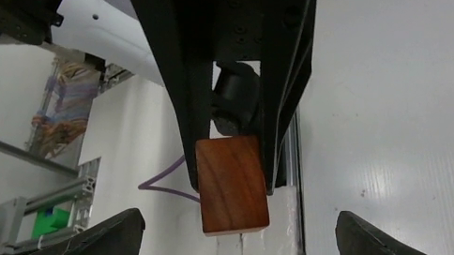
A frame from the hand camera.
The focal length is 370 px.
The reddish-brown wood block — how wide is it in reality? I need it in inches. 1.2in.
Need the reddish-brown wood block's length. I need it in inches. 1.7in.
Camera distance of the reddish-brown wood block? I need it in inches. 6.5in.
